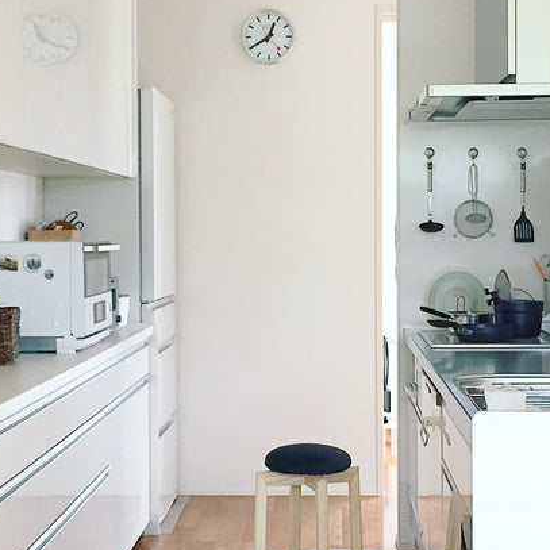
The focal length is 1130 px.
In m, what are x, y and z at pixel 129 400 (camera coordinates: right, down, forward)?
(-0.53, 0.45, 4.07)

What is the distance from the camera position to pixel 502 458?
1870 millimetres

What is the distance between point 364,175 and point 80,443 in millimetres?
2588

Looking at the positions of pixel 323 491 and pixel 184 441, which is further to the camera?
pixel 184 441

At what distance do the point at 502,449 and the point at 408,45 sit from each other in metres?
2.82

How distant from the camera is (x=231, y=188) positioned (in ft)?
17.8

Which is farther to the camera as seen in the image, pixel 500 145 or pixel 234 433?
pixel 234 433

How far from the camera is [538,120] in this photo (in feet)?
14.4

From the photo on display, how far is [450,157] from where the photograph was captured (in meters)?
4.47

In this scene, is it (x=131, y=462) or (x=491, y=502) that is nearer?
(x=491, y=502)

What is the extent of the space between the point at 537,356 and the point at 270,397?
2.18m

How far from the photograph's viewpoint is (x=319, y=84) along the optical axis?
540cm

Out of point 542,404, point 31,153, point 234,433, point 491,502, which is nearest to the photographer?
point 491,502

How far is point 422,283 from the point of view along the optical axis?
449cm

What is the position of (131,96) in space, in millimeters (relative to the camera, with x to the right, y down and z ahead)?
(-587, -732, 4621)

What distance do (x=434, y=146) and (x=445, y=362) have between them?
142cm

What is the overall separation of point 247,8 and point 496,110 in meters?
1.76

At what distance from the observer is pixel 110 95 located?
424cm

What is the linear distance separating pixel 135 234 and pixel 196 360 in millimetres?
967

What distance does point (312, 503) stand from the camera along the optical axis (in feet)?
17.1

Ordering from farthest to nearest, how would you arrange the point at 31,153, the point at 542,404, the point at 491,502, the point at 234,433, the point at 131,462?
1. the point at 234,433
2. the point at 131,462
3. the point at 31,153
4. the point at 542,404
5. the point at 491,502

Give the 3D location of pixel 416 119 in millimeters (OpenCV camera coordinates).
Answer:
(544, -596, 4329)

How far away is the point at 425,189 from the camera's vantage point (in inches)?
177
